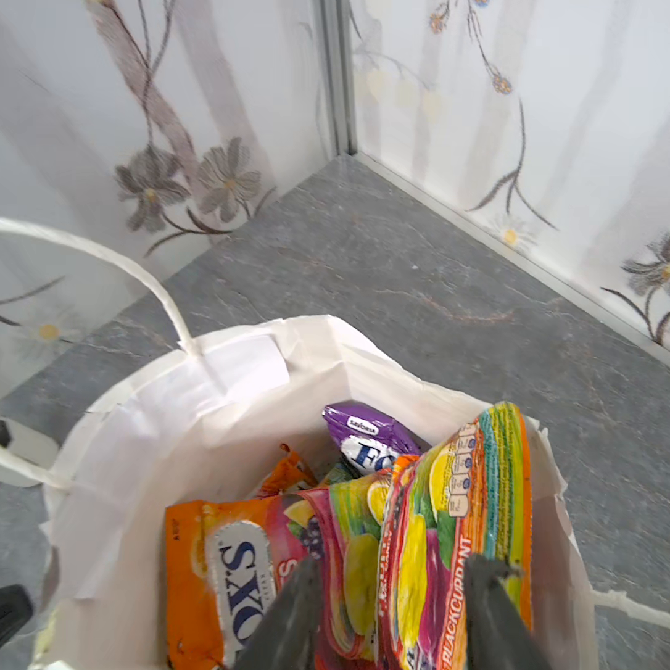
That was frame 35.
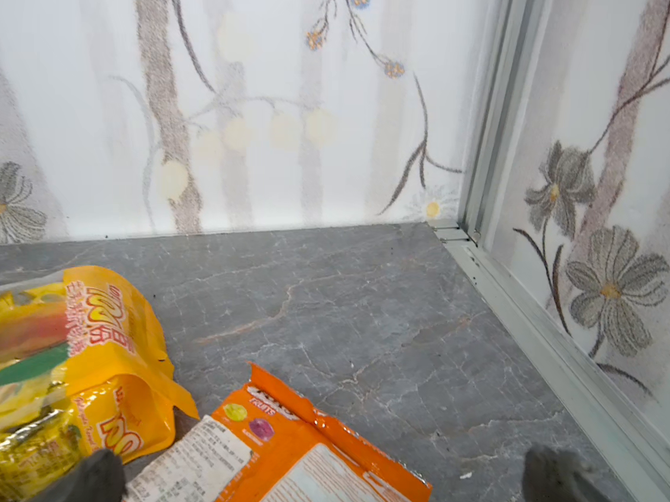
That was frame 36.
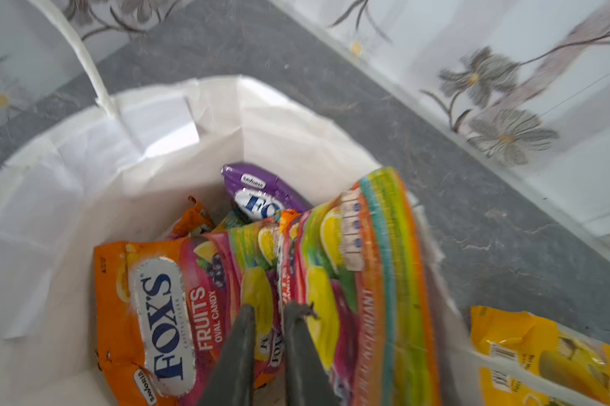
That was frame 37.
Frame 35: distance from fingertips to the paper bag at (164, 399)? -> Approximately 0.164 metres.
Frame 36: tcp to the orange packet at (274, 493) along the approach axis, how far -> About 0.069 metres.
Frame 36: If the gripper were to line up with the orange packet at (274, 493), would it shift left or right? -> Left, judging by the image.
